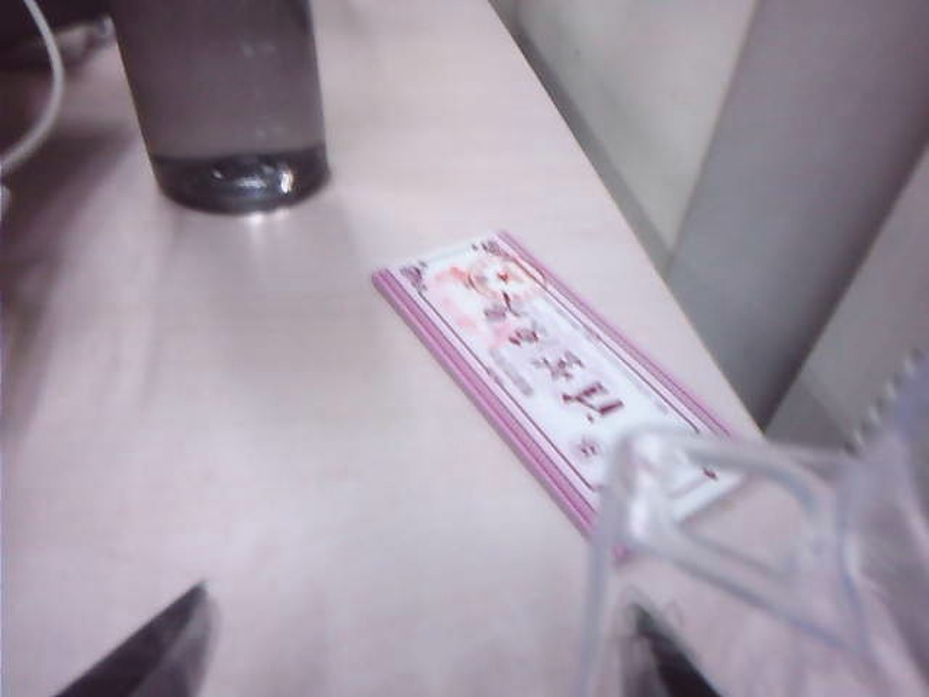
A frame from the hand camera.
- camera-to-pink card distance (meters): 0.21
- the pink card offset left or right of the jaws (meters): right 0.03
